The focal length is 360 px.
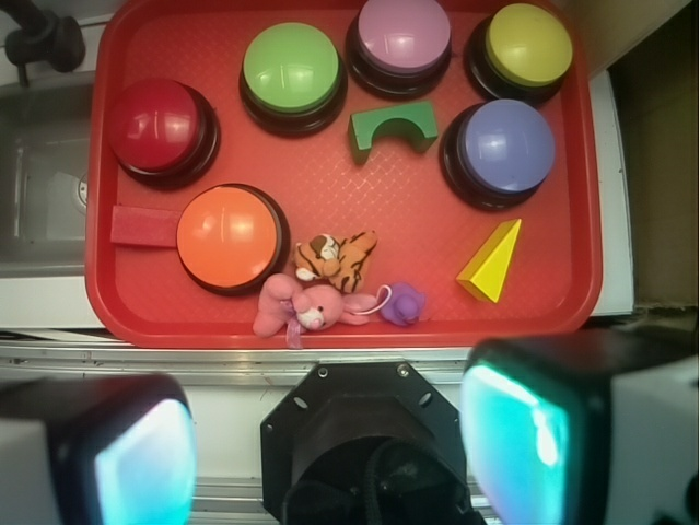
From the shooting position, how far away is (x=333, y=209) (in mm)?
285

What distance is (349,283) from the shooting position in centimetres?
26.2

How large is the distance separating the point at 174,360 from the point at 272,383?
0.080 m

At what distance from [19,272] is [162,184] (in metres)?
0.148

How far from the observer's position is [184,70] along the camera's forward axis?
28.9 centimetres

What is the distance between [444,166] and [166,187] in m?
0.219

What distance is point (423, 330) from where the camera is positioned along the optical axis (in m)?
0.276

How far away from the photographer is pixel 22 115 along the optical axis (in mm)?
288

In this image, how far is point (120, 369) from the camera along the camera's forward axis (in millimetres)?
279

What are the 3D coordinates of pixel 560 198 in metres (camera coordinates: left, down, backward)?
(-0.188, -0.057, -0.288)

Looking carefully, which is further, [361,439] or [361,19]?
[361,19]

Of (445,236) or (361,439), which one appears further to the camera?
(445,236)

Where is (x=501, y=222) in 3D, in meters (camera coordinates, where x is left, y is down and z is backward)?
(-0.136, -0.036, -0.287)

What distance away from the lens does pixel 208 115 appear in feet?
0.889

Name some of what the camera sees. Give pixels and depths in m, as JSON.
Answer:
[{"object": "yellow button", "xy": [528, 44], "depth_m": 0.255}, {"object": "red tray", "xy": [420, 213], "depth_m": 0.286}, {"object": "small bright yellow wedge block", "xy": [492, 264], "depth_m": 0.256}]

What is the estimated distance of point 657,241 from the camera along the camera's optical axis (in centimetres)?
27.9

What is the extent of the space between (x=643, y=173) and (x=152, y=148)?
15.67 inches

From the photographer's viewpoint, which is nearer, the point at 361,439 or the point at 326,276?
the point at 361,439
